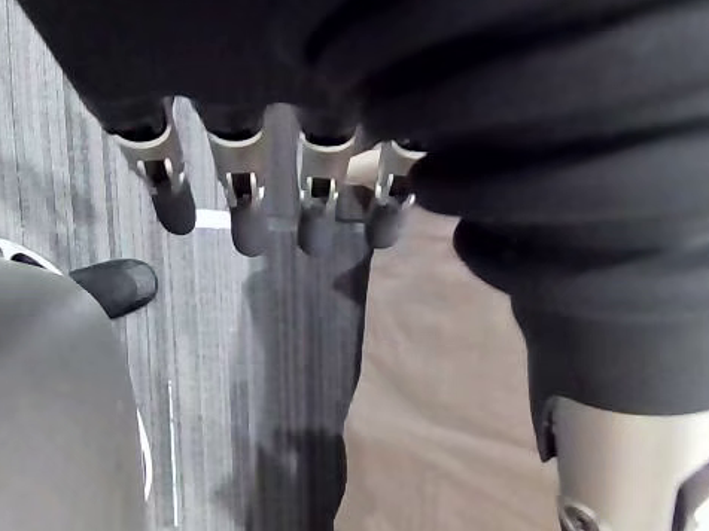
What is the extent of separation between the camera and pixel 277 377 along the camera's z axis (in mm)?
638

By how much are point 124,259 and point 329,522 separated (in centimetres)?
48.9

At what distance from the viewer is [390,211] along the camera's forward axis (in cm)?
15.3

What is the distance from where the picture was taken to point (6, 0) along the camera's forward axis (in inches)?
20.59

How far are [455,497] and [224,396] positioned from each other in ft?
1.11

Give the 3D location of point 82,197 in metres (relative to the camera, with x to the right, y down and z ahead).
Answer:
(-0.332, -0.083, 0.547)

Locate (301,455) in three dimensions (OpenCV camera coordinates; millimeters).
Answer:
(-80, 286, 648)

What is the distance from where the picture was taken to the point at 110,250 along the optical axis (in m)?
0.56

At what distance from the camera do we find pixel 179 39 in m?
0.07

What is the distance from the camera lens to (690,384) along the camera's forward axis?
61 mm

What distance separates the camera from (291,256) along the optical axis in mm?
653

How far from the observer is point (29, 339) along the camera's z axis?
0.582ft

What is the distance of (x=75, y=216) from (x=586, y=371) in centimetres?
61.0

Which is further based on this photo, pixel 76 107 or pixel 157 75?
pixel 76 107

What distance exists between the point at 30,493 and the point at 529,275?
0.17 m

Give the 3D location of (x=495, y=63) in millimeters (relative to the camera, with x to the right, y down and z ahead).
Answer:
(15, -21, 50)

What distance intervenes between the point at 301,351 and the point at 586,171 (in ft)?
2.06

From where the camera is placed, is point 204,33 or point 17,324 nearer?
point 204,33

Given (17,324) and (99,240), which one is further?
(99,240)

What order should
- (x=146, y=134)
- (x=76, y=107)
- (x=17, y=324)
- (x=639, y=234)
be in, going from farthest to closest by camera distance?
(x=76, y=107) > (x=17, y=324) > (x=146, y=134) > (x=639, y=234)

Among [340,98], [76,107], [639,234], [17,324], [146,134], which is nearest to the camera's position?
[639,234]

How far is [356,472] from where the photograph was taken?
0.61 m

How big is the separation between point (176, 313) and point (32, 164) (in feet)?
0.78
